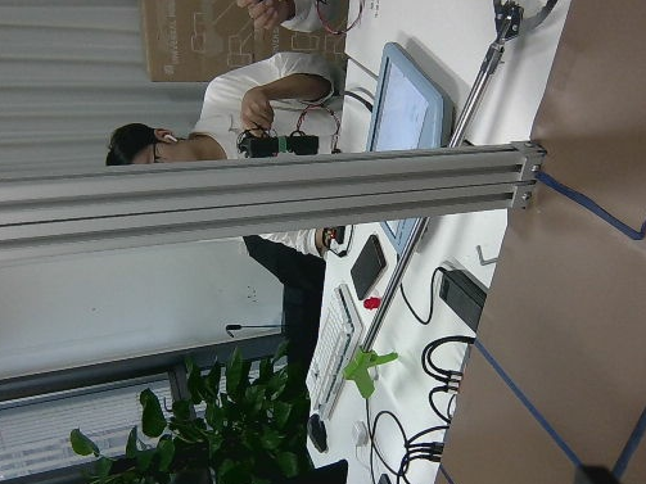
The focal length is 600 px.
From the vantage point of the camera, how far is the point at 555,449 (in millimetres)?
625

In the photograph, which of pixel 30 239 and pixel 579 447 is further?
pixel 579 447

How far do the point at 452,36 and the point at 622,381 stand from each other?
1.792 ft

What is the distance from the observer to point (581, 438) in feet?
1.93

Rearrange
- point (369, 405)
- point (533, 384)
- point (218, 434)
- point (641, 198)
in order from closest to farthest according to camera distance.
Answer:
point (641, 198) → point (533, 384) → point (369, 405) → point (218, 434)

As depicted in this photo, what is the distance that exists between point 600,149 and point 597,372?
0.690 ft

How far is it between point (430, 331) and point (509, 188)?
45.6cm

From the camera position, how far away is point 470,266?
2.862 feet

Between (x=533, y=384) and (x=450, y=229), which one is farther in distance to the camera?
(x=450, y=229)

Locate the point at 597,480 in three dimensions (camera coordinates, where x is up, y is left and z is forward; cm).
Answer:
(-5.4, -6.2, 13.0)

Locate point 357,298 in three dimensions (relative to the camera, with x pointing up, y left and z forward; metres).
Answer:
(-0.122, -0.075, 1.285)

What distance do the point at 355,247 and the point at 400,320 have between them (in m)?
0.23

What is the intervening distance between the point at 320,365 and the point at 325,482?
481 mm

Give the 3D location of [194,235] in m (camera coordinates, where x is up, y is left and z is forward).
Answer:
(0.005, 0.107, 0.503)

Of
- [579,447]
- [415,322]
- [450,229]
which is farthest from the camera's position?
[415,322]

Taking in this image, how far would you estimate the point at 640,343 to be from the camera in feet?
1.67

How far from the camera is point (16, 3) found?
291.6 cm

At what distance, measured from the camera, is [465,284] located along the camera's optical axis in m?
0.86

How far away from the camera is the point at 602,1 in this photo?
512 millimetres

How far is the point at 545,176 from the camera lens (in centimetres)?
59.2

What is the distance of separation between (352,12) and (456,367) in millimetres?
711

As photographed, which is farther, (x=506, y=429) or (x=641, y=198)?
(x=506, y=429)

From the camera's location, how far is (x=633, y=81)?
1.607ft
